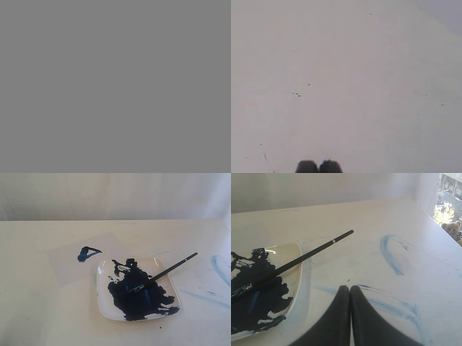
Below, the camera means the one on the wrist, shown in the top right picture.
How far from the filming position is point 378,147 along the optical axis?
0.270 metres

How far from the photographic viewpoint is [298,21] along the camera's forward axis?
39.2 cm

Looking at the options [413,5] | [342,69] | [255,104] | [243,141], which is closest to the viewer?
[243,141]

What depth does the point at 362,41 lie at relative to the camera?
36.4 centimetres

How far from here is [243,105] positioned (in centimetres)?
30.1

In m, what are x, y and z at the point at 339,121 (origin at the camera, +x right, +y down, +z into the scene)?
(-0.006, 0.028, 0.288)

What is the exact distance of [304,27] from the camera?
0.384 m

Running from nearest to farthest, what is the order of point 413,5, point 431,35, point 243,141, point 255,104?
1. point 243,141
2. point 255,104
3. point 431,35
4. point 413,5

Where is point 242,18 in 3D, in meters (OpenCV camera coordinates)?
(-0.115, -0.075, 0.398)

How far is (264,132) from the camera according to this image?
11.04 inches

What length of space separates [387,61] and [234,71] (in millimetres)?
143

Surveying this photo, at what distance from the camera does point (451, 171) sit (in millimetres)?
257

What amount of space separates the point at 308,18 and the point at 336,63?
0.083 m

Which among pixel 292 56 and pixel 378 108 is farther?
pixel 292 56

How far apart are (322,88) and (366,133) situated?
0.200 ft

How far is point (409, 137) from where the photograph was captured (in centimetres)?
27.7

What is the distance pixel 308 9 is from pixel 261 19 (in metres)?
0.054

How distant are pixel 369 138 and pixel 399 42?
123 mm

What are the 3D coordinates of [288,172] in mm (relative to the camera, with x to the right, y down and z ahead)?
(-41, 61, 254)

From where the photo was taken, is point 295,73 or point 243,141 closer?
point 243,141

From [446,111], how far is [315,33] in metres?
0.156

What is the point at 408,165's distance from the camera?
260 mm

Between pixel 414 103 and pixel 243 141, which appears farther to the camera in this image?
pixel 414 103
